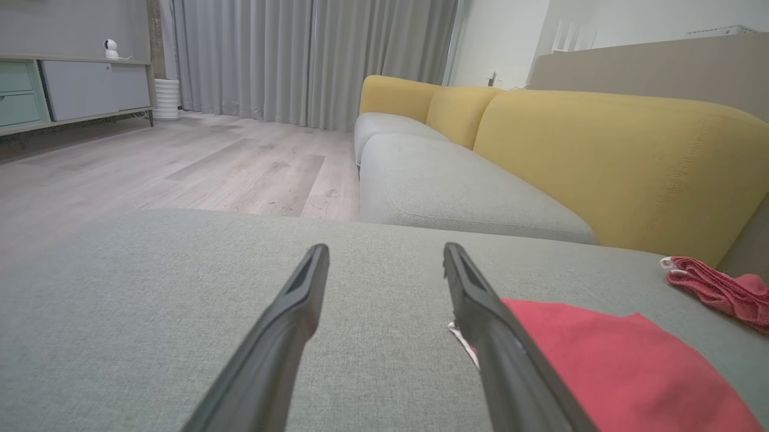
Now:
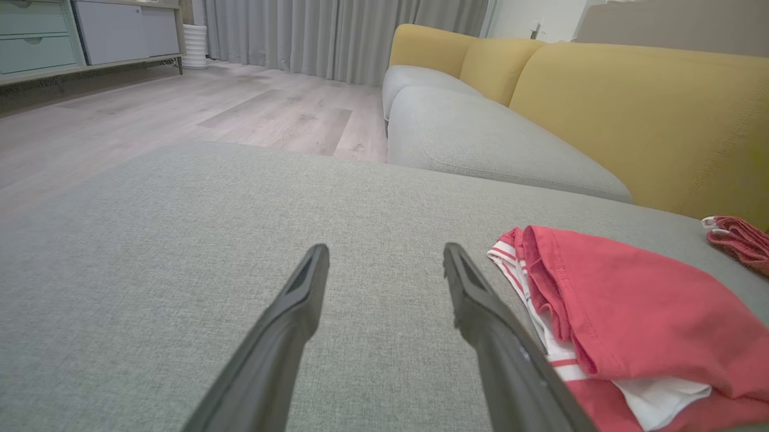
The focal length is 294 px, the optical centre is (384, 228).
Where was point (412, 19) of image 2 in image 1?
[379, 69]
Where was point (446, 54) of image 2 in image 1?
[412, 101]
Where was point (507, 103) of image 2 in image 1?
[471, 146]
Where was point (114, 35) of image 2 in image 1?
[82, 91]
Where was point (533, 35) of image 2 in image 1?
[490, 82]
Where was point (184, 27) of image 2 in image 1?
[155, 82]
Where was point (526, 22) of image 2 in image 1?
[483, 71]
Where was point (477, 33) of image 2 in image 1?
[440, 80]
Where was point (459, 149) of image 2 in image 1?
[425, 198]
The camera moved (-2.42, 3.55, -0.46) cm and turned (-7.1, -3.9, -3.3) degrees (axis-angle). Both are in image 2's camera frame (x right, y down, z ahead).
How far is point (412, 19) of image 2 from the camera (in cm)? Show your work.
Match in image 1: (379, 69)
Lens distortion: small
With the camera's turn undone = (379, 69) rotated by (7.1, 3.9, 3.3) degrees = (410, 18)
Disparity in x = 410 - 412 = -2 px, too small to triangulate
Depth by eye ~ 310.0 cm
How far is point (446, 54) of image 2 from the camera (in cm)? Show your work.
Match in image 1: (412, 101)
Lens distortion: small
With the camera's turn undone = (412, 101) rotated by (7.1, 3.9, 3.3) degrees = (444, 56)
Disparity in x = 444 - 446 = -2 px, too small to triangulate
Depth by eye ~ 248.9 cm
